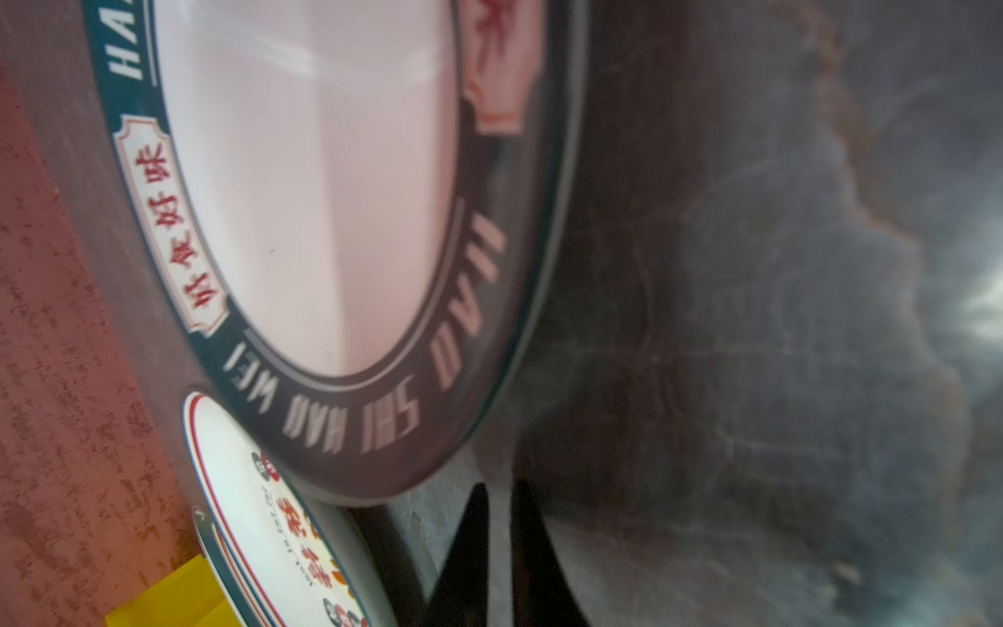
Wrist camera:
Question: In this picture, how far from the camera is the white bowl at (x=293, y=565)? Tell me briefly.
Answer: The white bowl at (x=293, y=565) has a depth from the camera of 23.3 cm.

